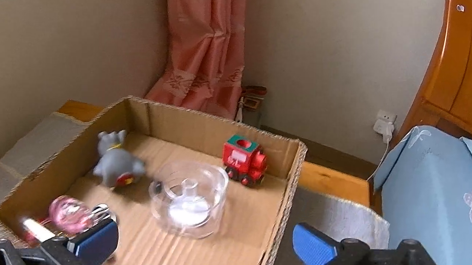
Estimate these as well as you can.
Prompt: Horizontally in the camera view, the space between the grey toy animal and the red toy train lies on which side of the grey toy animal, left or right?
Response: right

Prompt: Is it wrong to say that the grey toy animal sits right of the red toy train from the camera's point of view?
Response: yes

